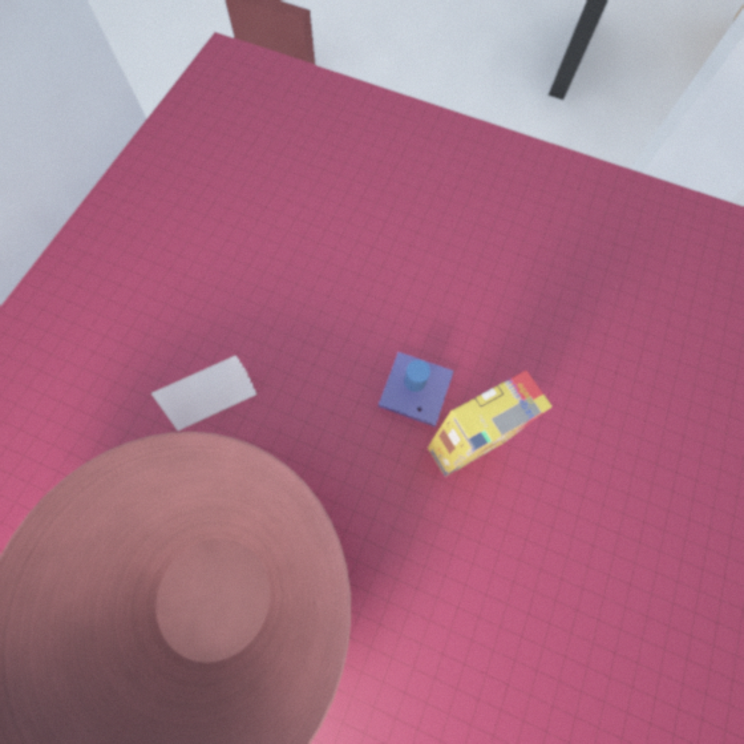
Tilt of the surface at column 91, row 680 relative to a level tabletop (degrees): 54
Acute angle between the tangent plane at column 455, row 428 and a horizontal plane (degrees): 89
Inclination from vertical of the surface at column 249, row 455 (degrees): 21
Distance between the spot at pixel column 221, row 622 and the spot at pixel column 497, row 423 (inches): 12
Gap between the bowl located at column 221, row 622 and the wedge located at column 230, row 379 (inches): 3
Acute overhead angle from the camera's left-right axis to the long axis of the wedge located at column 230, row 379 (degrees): 27
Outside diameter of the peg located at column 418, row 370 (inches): 1
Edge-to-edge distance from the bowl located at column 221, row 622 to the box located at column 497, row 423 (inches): 5
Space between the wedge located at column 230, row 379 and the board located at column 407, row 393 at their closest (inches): 5
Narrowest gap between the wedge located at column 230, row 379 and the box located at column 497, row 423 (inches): 7
